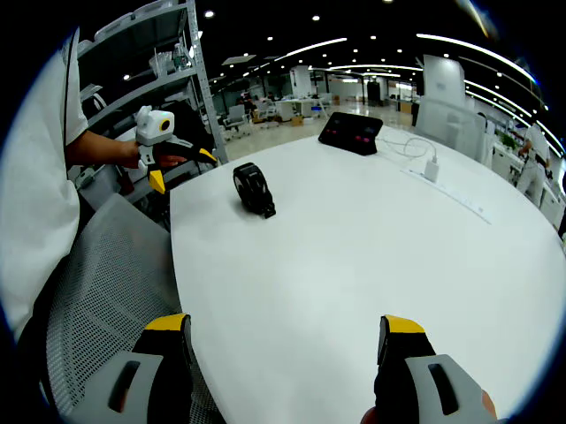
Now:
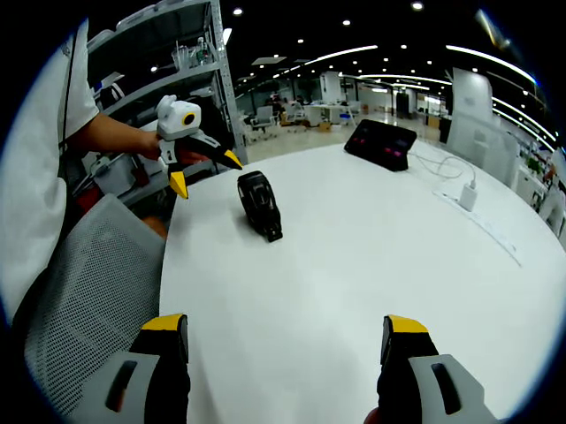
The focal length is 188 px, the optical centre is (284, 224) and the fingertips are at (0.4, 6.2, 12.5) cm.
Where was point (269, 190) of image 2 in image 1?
[261, 176]
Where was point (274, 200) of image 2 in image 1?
[266, 185]
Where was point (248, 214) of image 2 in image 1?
[245, 199]
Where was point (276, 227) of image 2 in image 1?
[270, 207]
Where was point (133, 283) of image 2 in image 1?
[146, 274]
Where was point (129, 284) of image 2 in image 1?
[143, 275]
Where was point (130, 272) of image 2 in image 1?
[142, 263]
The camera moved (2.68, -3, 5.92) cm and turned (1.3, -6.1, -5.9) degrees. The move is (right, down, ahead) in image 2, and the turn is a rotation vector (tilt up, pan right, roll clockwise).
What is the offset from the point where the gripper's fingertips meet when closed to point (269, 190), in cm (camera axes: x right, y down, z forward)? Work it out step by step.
In image 1: (261, 176)
Lens distortion: small
With the camera's turn undone = (261, 176) rotated by (-1.3, 6.1, 5.9) degrees = (286, 180)
Disparity in x = 286 − 269 = 17 px
Pixels from centre = 286 − 284 = 2 px
Depth = (focal length × move right − pixels from centre × move ahead) / disparity = (188 × 2.68 − 2 × 5.92) / 17 = (503.84 − 11.84) / 17 = 492 / 17 = 28.9 cm
Right of the camera ≈ -2.4 cm
Down from the camera ≈ -5.4 cm
From the fingertips = (right, down, depth) − fingertips = (-2.4, -5.4, 28.9) − (0.4, 6.2, 12.5) = (-2.8, -11.6, 16.4) cm
Would the fingertips close on that exact spot? no
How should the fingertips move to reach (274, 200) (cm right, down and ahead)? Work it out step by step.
In image 1: (266, 185)
Lens distortion: small
With the camera's turn undone = (266, 185) rotated by (-1.3, 6.1, 5.9) degrees = (290, 189)
Disparity in x = 290 − 274 = 16 px
Pixels from centre = 290 − 284 = 6 px
Depth = (focal length × move right − pixels from centre × move ahead) / disparity = (188 × 2.68 − 6 × 5.92) / 16 = (503.84 − 35.52) / 16 = 468.32 / 16 = 29.3 cm
Right of the camera = (x − centre x) × depth / focal length = (274 − 284) × 29.3 / 188 = -1.6 cm
Down from the camera = (y − centre y) × depth / focal length = (200 − 224) × 29.3 / 188 = -3.7 cm
From the fingertips = (right, down, depth) − fingertips = (-1.6, -3.7, 29.3) − (0.4, 6.2, 12.5) = (-2.0, -9.9, 16.8) cm
Would the fingertips close on that exact spot? no
